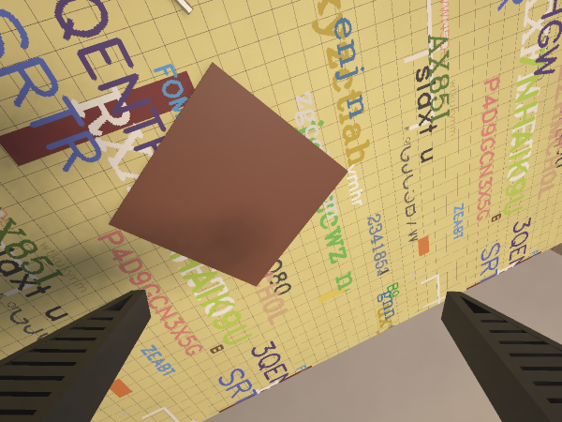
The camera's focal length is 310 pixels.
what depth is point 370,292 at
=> Around 280 mm
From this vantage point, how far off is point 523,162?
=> Around 262 mm
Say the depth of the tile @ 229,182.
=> Around 191 mm
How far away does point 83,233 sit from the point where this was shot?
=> Around 184 mm
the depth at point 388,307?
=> Around 297 mm
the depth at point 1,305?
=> Around 189 mm
